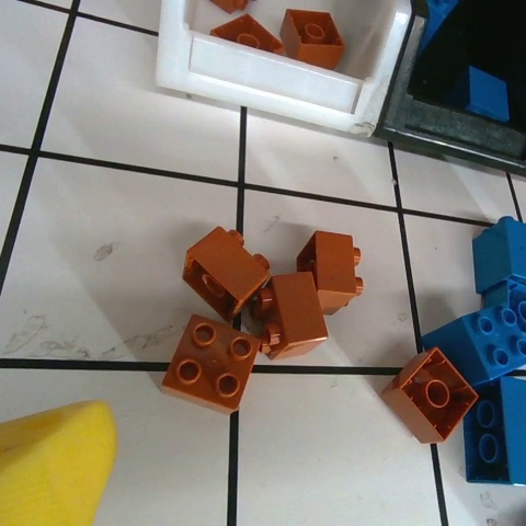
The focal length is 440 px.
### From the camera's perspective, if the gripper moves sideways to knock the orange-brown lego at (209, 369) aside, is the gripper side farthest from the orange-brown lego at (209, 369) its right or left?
Right.

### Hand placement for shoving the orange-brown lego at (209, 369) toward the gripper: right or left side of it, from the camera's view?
Left.

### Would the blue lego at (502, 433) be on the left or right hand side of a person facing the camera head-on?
Left.

